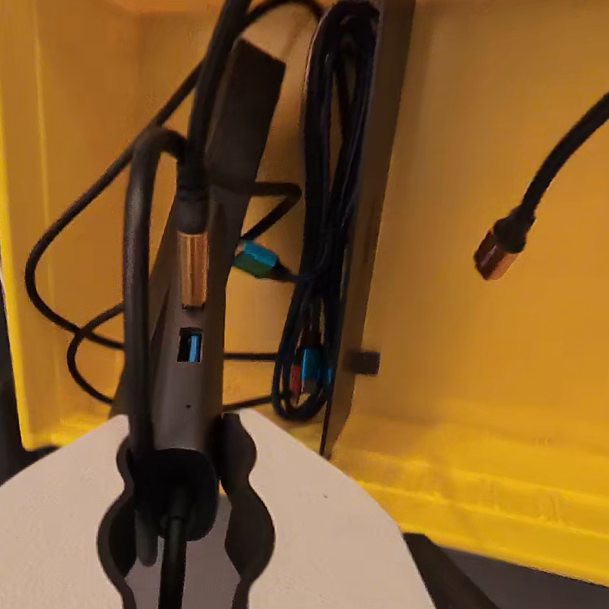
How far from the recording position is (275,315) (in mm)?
345

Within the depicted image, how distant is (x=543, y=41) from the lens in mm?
305

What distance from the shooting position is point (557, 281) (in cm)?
31.5

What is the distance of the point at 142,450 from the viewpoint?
10.8 centimetres

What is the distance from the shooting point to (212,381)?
0.131 metres
